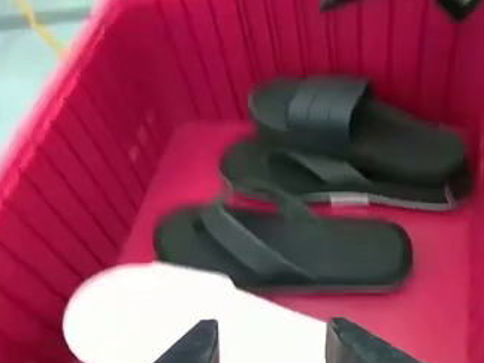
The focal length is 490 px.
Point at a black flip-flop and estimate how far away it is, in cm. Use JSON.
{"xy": [318, 115], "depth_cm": 50.8}
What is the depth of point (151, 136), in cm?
65.5
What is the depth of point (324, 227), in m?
0.537
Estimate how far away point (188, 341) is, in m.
0.092
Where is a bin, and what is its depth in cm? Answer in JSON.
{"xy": [136, 120], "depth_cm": 62.9}
